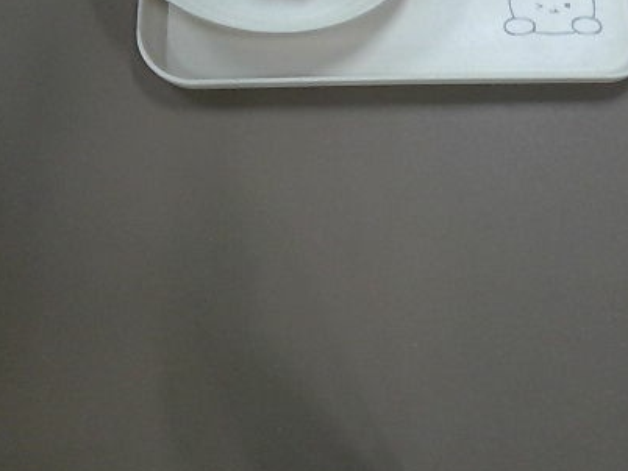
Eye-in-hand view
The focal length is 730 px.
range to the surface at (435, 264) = 15 inches
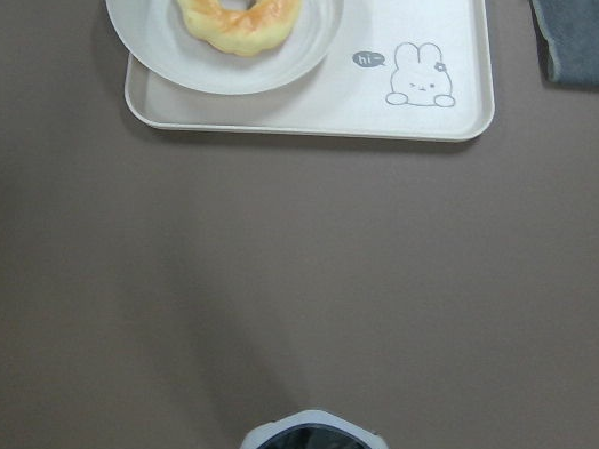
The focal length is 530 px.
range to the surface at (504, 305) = 17 inches
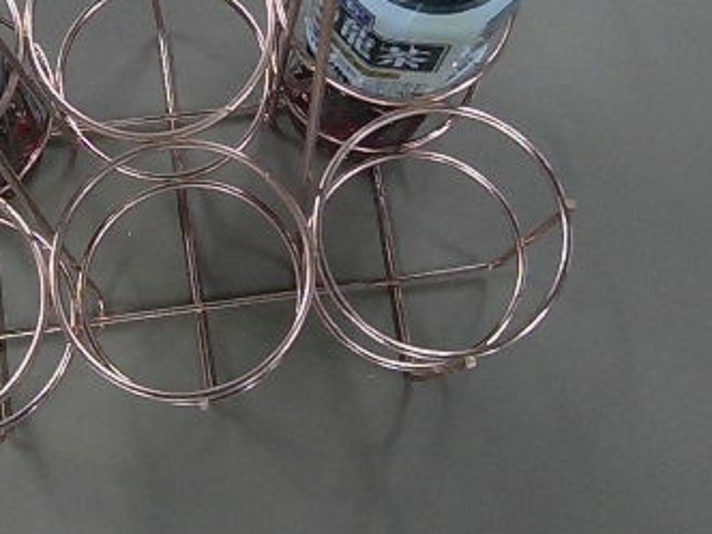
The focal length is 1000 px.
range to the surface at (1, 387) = 16 inches
